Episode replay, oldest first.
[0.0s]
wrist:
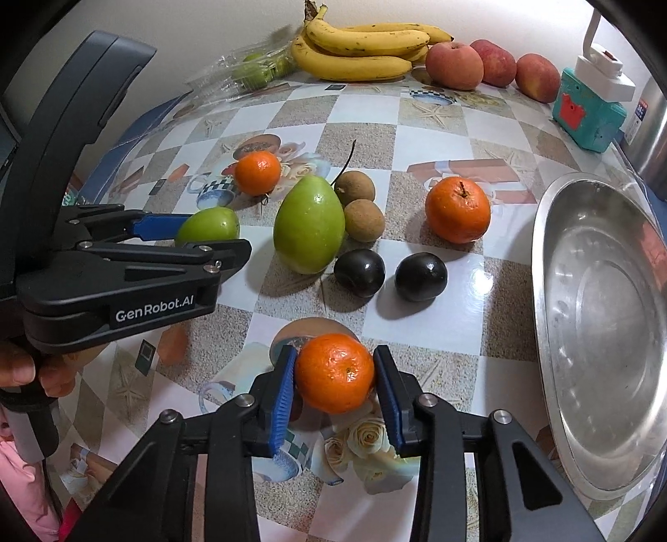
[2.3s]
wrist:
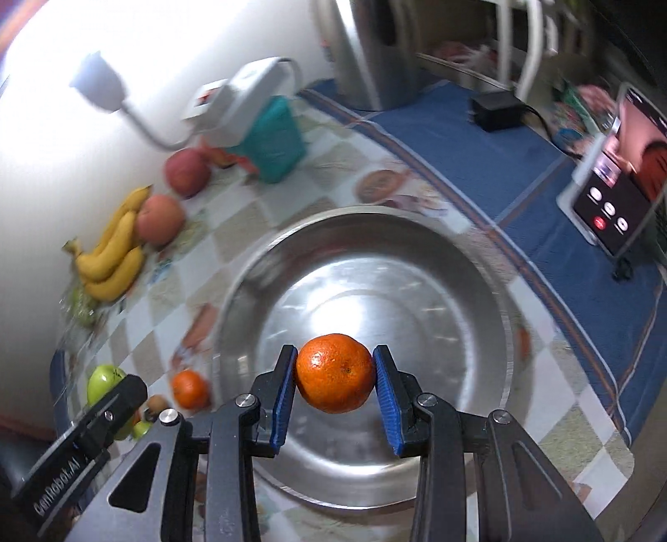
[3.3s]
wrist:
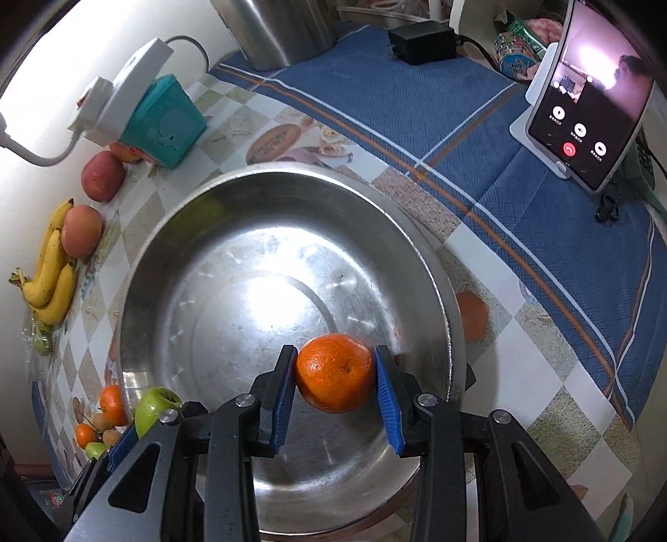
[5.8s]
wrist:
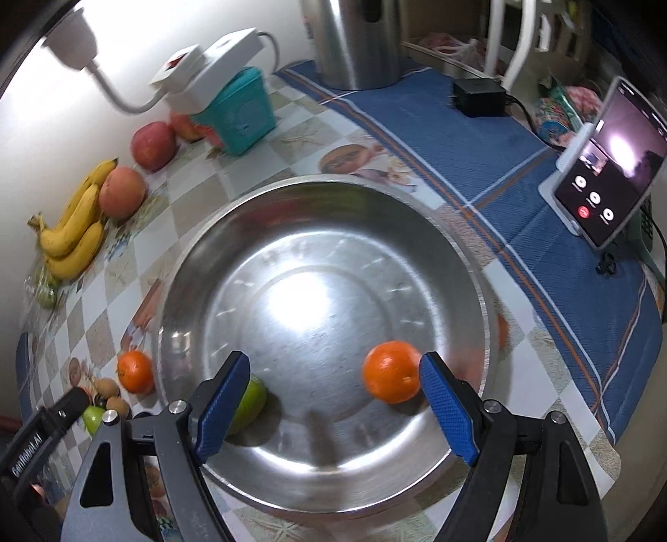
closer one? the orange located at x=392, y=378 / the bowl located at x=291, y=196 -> The orange.
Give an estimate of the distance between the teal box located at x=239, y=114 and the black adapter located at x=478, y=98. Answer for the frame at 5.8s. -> ~10.6in.
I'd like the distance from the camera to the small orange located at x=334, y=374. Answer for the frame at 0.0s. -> ~3.8in.
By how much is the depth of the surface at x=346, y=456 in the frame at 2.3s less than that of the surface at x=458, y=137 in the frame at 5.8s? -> 2.6in.
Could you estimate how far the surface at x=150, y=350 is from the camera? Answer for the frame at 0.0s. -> ~5.9in.
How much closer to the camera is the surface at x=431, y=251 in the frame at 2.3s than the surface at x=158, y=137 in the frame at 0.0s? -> 4.7in.
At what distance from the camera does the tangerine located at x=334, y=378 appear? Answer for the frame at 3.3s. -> ~3.8in.
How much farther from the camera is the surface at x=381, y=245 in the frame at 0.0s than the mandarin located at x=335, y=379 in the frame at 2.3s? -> 2.4in.
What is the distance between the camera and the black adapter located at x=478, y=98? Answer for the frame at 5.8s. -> ~8.4in.
